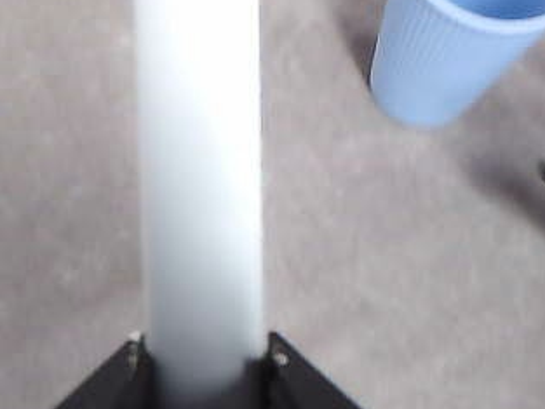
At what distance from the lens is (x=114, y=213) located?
0.41 meters

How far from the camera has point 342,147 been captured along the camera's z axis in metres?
0.44

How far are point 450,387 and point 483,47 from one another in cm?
16.1

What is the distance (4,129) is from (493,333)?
0.28 m

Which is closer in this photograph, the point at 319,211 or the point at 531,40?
the point at 531,40

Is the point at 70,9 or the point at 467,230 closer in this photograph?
the point at 467,230

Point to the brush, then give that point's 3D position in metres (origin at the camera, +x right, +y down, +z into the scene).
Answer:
(194, 60), at (-0.011, -0.021, 0.111)

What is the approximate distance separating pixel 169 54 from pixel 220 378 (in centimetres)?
4.8

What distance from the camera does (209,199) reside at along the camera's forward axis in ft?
0.37

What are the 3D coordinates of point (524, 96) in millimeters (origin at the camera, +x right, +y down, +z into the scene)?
(146, -63, 474)

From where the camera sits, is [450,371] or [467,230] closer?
[450,371]

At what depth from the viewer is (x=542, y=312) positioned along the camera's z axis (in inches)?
16.30

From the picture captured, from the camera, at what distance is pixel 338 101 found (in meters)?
0.46

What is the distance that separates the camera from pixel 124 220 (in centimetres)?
40.4

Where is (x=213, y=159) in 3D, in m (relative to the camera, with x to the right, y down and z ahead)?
(-0.008, -0.006, 0.113)

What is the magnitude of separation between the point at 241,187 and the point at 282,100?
0.34 meters

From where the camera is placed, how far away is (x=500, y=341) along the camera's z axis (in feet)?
1.32

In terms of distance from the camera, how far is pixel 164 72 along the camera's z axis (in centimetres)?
11.2
